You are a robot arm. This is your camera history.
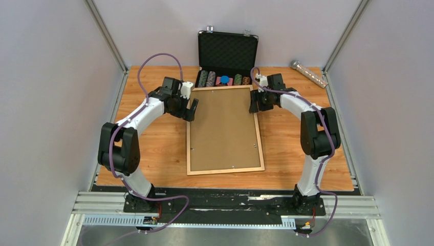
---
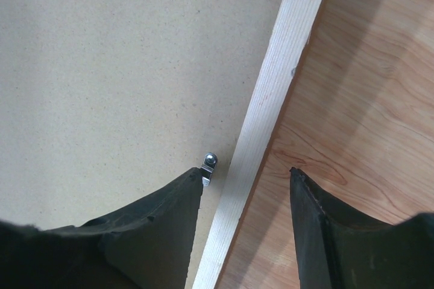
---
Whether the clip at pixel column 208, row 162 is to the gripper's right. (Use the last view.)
no
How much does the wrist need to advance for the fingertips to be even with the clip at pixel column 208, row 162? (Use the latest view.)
approx. 0.011 m
